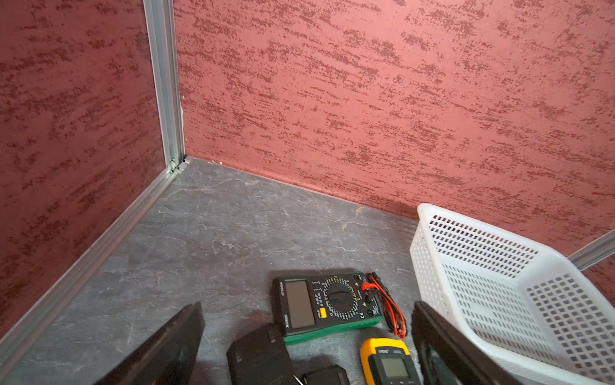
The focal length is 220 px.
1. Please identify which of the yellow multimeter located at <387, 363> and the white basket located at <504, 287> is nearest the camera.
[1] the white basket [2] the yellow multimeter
[2] the yellow multimeter
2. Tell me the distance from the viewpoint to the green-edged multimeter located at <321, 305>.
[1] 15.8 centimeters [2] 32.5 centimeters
[2] 32.5 centimeters
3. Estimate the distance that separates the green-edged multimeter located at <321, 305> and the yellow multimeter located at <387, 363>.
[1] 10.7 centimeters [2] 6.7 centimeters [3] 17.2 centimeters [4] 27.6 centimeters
[1] 10.7 centimeters
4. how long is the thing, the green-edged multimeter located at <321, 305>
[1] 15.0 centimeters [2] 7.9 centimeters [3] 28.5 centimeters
[1] 15.0 centimeters
